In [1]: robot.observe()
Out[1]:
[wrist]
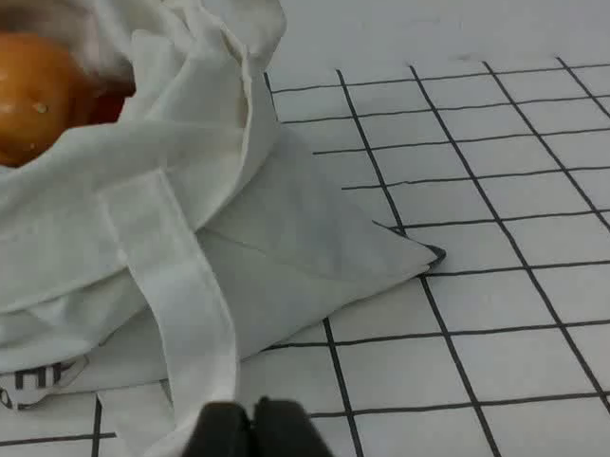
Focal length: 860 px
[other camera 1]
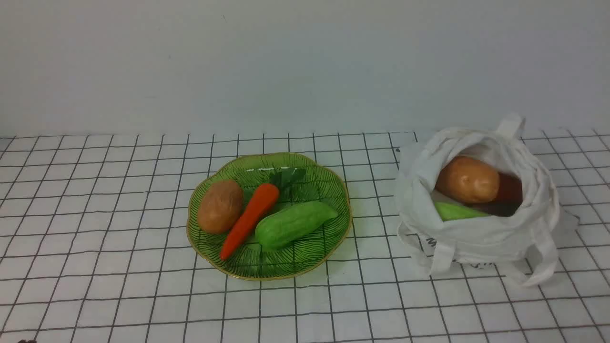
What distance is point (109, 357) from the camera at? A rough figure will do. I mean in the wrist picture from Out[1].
~12 inches
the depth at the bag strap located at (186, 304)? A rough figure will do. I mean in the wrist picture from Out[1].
~11 inches
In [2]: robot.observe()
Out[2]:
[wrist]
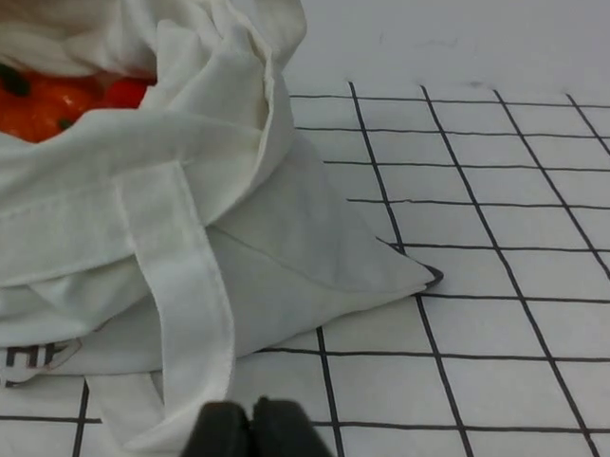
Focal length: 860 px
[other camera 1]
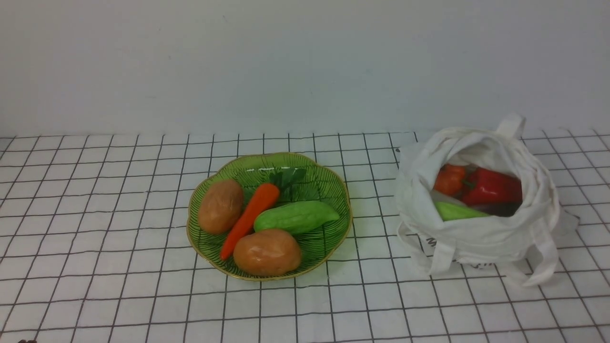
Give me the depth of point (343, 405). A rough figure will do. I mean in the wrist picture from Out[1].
~13 inches
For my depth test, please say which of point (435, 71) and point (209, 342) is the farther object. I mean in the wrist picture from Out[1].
Point (435, 71)
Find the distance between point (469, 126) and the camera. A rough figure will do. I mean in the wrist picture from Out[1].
~20 inches
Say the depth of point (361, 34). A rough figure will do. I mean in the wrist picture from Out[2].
~22 inches
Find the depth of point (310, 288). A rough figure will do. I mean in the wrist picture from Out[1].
~13 inches
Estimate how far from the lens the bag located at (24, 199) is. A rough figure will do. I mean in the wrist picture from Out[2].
~10 inches
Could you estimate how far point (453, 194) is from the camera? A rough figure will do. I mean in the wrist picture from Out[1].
~18 inches
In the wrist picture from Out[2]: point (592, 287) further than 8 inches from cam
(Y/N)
Y
